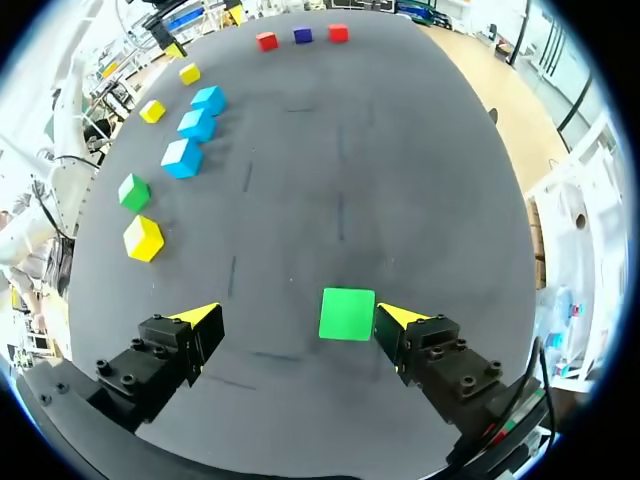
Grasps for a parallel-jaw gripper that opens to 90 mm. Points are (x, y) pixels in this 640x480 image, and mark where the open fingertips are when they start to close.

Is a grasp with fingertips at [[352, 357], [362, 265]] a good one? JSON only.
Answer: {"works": true}

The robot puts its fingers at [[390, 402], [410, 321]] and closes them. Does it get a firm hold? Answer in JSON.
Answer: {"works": false, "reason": "misses"}

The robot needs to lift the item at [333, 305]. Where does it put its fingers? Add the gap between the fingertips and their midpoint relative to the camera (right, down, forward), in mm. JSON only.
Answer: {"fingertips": [[307, 310], [383, 312]], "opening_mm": 52, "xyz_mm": [27, 54, 133]}

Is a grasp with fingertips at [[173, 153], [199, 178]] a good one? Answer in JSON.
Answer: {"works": true}

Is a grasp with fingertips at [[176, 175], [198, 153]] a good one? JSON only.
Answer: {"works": false, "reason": "too_narrow"}

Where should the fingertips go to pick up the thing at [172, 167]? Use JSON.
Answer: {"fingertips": [[161, 174], [216, 151]]}

